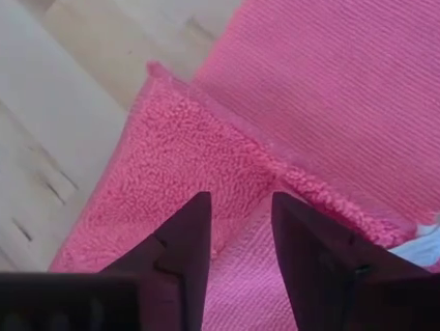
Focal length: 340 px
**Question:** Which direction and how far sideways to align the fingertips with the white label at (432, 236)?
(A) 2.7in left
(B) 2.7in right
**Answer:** B

